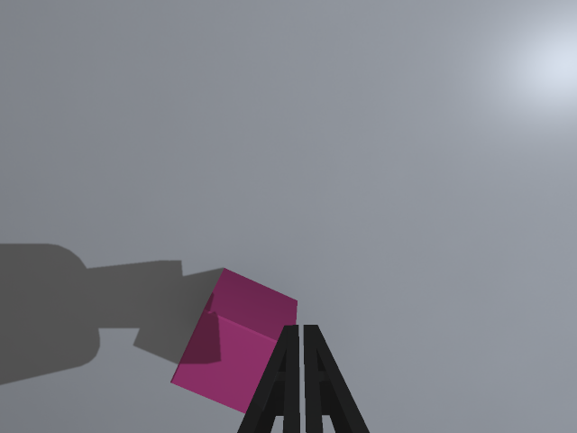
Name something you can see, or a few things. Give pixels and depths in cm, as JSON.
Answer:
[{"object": "cube", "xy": [233, 340], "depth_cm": 13.7}]

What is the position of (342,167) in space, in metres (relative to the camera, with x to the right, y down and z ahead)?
(0.021, -0.019, 0.152)

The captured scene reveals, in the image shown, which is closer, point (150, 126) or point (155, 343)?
point (150, 126)

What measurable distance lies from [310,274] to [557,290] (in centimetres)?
10.3

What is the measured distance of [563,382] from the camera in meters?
0.175

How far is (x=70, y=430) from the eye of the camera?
0.655ft

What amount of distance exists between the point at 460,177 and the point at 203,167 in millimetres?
100

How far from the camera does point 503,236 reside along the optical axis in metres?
0.156

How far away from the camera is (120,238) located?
0.166 m

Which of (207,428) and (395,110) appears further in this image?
(207,428)

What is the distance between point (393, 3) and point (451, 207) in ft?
0.254

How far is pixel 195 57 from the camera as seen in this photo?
0.468ft

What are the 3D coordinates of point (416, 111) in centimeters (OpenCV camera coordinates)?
(4.7, -3.9, 14.4)

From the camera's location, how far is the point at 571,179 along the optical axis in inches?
5.84

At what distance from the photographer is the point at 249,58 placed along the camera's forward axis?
0.142 meters

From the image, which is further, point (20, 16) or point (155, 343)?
point (155, 343)

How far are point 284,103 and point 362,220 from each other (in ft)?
0.181

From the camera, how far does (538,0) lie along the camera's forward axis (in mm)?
131
